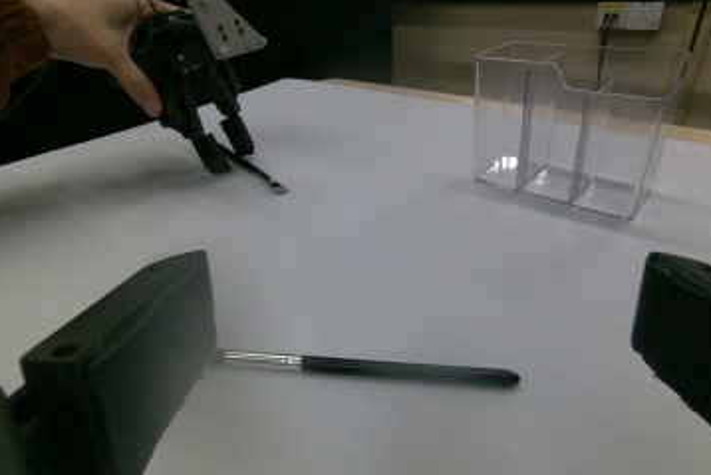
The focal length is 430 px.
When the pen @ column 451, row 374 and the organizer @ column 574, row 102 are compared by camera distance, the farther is the organizer.
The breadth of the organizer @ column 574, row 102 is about 128mm.
